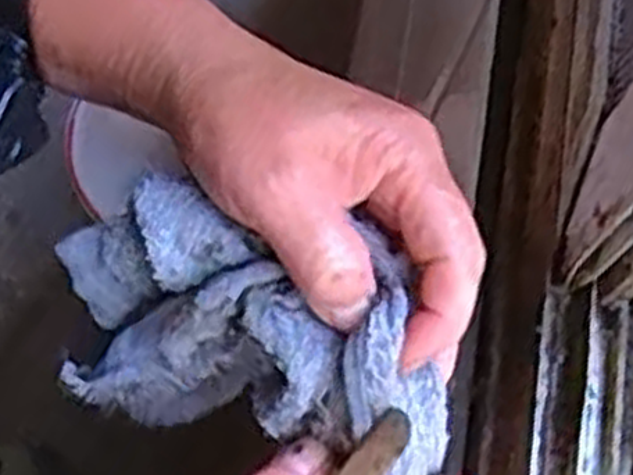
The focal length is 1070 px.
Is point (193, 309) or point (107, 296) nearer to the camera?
point (193, 309)

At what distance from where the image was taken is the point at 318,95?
0.331 m

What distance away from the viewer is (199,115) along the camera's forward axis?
0.330m

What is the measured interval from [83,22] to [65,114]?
2.968 feet

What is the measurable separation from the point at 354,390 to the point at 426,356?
25mm

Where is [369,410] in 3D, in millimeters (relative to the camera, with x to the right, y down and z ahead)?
(16, 53, 328)

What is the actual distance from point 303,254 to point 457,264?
0.046 m

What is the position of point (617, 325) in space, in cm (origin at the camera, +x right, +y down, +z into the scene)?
(11.1, 3.3, 41.1)

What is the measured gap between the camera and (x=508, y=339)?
441mm

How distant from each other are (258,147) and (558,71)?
0.195 m

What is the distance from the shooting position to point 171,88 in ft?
1.115

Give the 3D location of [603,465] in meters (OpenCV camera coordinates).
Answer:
(0.102, 0.082, 0.393)

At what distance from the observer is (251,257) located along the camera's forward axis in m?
0.338

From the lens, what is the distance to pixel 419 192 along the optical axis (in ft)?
1.068

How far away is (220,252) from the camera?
341 mm

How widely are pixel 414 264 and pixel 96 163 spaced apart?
3.166 ft

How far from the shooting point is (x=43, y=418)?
3.942 ft

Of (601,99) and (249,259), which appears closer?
(249,259)

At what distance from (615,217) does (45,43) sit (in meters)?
0.202

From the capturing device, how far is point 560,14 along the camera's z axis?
483 mm
